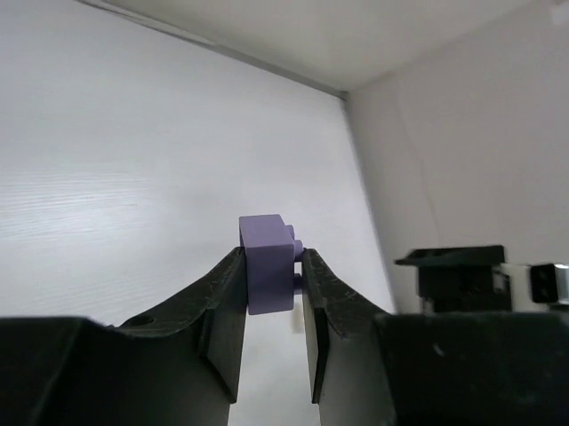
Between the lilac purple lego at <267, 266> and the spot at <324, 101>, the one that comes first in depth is the lilac purple lego at <267, 266>.
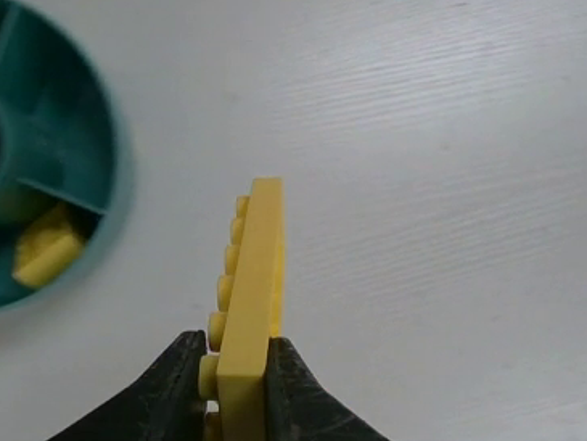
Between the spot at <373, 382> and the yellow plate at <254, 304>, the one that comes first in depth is the yellow plate at <254, 304>.
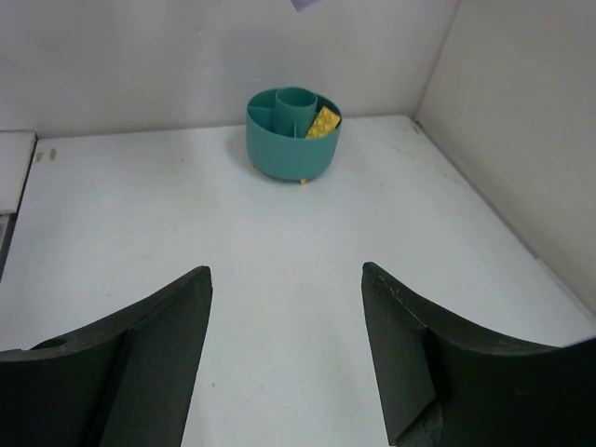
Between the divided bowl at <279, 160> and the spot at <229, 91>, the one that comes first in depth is the divided bowl at <279, 160>.
